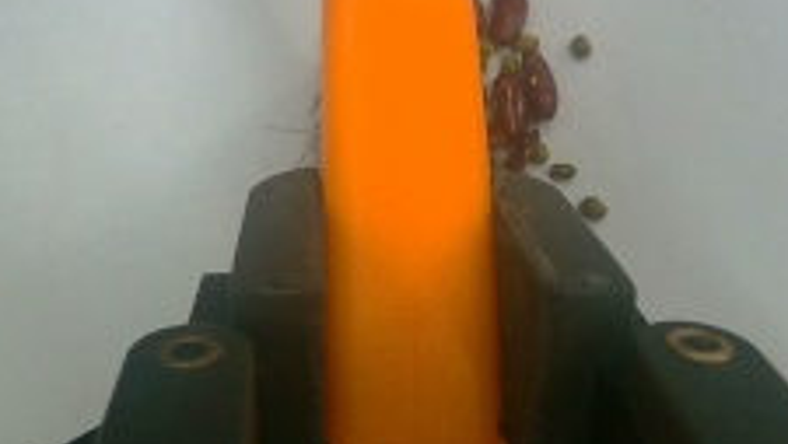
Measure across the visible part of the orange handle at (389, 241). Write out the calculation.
True span: about 1.8 cm
Endpoints: (327, 241), (492, 241)
Span in the image = 492 - 327 = 165 px
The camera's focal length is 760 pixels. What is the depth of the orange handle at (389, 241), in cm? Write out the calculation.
Depth = focal length * true span / span in the image = 760 * 1.8 / 165 = 8.3 cm
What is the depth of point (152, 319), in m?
0.17
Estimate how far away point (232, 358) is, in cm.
7.1
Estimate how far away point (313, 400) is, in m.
0.07
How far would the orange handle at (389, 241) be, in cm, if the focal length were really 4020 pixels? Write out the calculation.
Depth = focal length * true span / span in the image = 4020 * 1.8 / 165 = 43.9 cm
